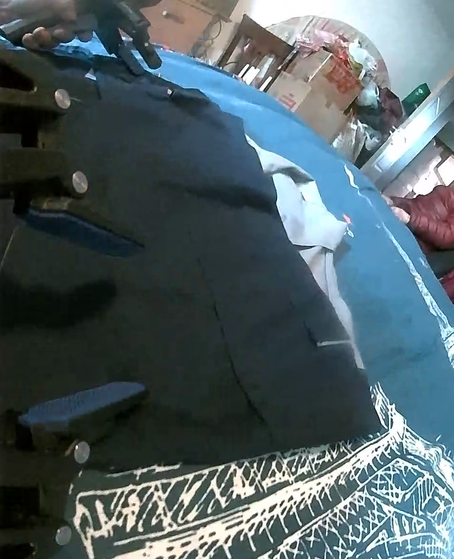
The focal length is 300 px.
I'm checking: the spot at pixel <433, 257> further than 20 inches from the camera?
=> Yes
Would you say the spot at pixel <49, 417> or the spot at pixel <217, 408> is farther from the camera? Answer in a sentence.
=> Of the two, the spot at pixel <49, 417> and the spot at pixel <217, 408>, the farther is the spot at pixel <217, 408>.
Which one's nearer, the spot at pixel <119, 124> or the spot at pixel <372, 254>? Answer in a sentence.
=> Out of the spot at pixel <119, 124> and the spot at pixel <372, 254>, closest to the camera is the spot at pixel <119, 124>.
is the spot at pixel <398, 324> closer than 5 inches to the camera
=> No
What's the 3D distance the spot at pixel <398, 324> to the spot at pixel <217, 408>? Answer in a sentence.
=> Measured point to point, the spot at pixel <398, 324> and the spot at pixel <217, 408> are 9.5 inches apart.
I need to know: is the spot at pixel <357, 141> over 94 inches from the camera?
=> No
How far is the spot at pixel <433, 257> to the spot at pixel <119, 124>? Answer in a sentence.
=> In the real scene, the spot at pixel <433, 257> and the spot at pixel <119, 124> are separated by 58.8 inches, point to point.
